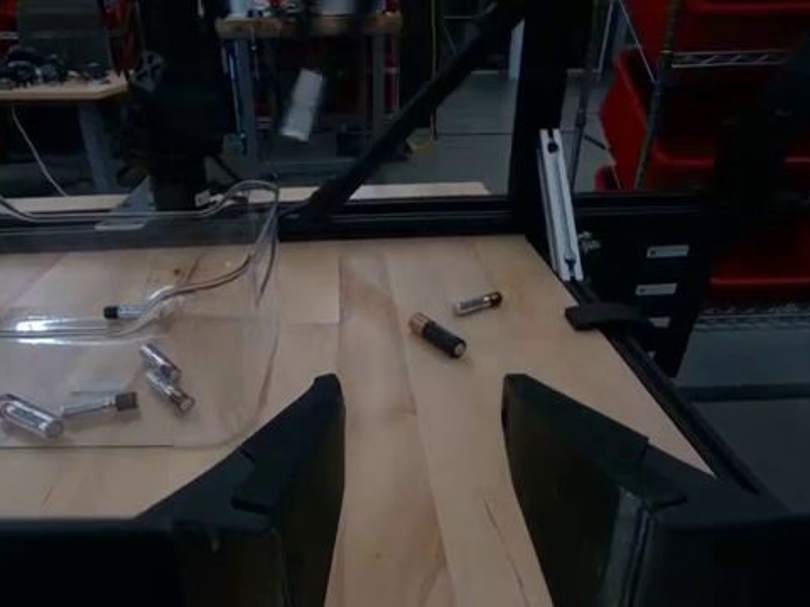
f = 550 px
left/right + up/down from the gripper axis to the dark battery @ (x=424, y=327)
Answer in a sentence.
To line the gripper up with the dark battery @ (x=424, y=327) in its own frame, it should move 31mm to the right and 95mm down.
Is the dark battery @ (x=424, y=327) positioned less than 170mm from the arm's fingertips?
No
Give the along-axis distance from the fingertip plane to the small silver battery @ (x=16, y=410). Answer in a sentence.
Measured along the approach axis, the fingertips are short of the small silver battery @ (x=16, y=410) by 194mm.
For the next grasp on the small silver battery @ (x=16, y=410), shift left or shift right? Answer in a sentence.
With the gripper as reference, the small silver battery @ (x=16, y=410) sits to the left.
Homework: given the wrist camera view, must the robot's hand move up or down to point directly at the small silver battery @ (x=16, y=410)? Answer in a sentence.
For the jaws to point directly at the small silver battery @ (x=16, y=410), the camera frame direction is down.
